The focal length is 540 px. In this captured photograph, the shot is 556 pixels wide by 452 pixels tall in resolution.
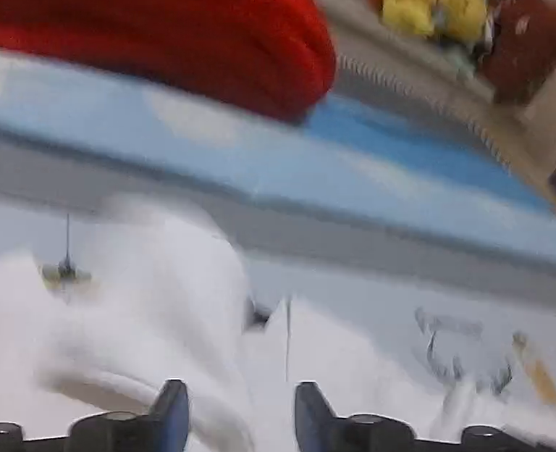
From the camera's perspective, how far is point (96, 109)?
57.0 cm

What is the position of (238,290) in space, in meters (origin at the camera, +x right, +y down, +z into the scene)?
(-0.035, 0.057, 0.483)

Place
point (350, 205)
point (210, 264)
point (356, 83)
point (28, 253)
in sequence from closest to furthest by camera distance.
point (28, 253) < point (210, 264) < point (350, 205) < point (356, 83)

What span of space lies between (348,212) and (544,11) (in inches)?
49.07

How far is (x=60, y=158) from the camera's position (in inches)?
19.76

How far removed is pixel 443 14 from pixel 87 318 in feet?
4.441

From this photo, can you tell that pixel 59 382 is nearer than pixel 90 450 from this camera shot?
No

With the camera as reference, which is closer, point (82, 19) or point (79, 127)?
point (79, 127)

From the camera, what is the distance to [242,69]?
0.715 m

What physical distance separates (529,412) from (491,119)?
117.0 centimetres

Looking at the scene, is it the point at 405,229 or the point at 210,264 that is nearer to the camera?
the point at 210,264

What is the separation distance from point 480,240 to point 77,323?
65.4cm

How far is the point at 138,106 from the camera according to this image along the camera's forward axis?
0.614 metres

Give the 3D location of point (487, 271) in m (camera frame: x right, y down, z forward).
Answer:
(0.328, 0.068, 0.800)

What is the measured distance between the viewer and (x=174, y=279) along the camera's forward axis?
17.74 inches

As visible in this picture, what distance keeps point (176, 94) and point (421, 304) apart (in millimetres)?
402

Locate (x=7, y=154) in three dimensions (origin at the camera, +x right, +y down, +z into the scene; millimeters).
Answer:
(-255, -71, 466)

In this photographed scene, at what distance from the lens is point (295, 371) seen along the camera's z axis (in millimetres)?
436

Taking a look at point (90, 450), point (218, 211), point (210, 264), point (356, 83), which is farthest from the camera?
point (356, 83)

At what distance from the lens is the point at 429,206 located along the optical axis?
813 millimetres

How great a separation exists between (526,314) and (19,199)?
702 mm

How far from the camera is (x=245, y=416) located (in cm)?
37.4

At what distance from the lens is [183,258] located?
18.88 inches
